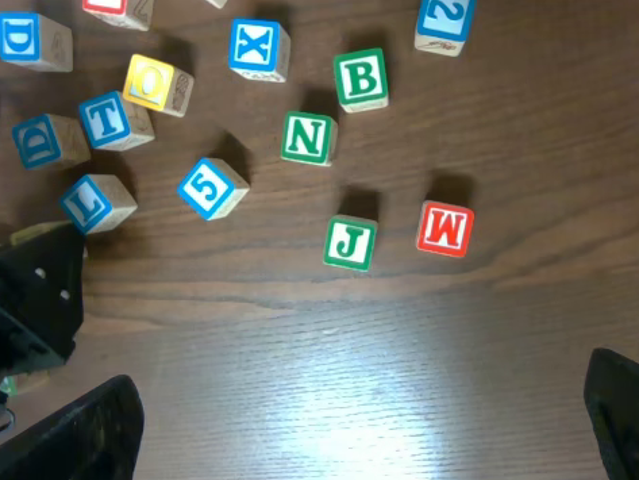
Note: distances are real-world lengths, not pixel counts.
> Distance, point (385, 127) to point (512, 402)? Reply in plain English.
Approximately 21.2 cm.
> Distance, point (81, 444) to point (401, 95)? Reply in plain English.
Approximately 26.7 cm.
> Distance, point (453, 138) to point (147, 292)? Reply in plain English.
Approximately 24.9 cm.
> In this photo, does point (147, 292) lie less than 20 cm from the point the shot was taken from?
Nope
> Give me the depth of point (453, 138). Reply in plain English.
About 28.7 cm.
> Tell me which of point (81, 444) and point (385, 127) is more distant from the lens. Reply in plain English.
Point (385, 127) is farther.
